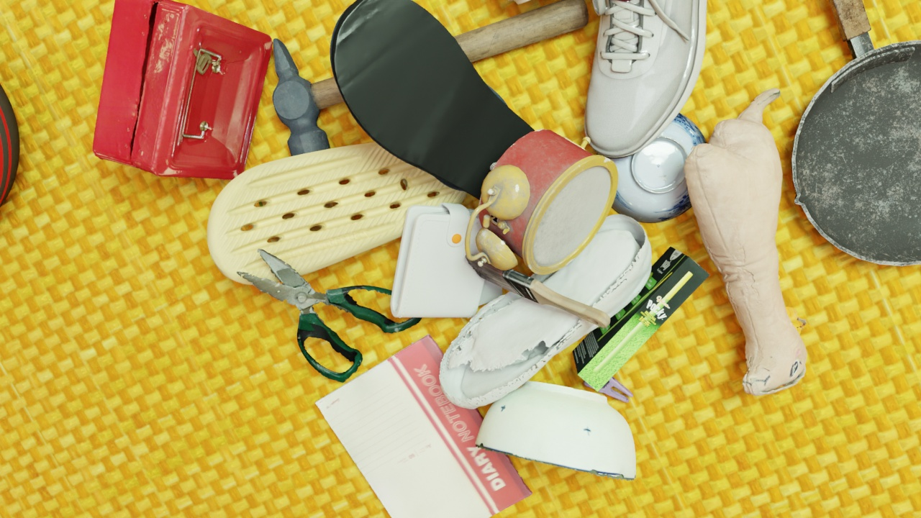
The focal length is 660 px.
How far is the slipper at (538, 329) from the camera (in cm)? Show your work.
Edges: (442, 390), (646, 233)
Physical size across the line of sight ≈ 25.2 cm
Size in the image = √((646 - 442)² + (390 - 233)²) = 257 px
Depth = focal length · physical size / size in the image = 660 · 25.2 / 257 = 64.7 cm
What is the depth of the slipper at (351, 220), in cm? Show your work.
Edges: (214, 261), (464, 194)
Physical size across the line of sight ≈ 26.0 cm
Size in the image = √((464 - 214)² + (261 - 194)²) = 259 px
Depth = focal length · physical size / size in the image = 660 · 26.0 / 259 = 66.3 cm
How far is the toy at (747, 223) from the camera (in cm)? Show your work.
Edges: (730, 120), (761, 395)
Physical size across the line of sight ≈ 26.2 cm
Size in the image = √((761 - 730)² + (395 - 120)²) = 277 px
Depth = focal length · physical size / size in the image = 660 · 26.2 / 277 = 62.4 cm
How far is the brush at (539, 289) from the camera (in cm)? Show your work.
Edges: (468, 260), (609, 324)
Physical size across the line of sight ≈ 14.1 cm
Size in the image = √((609 - 468)² + (324 - 260)²) = 155 px
Depth = focal length · physical size / size in the image = 660 · 14.1 / 155 = 60.0 cm
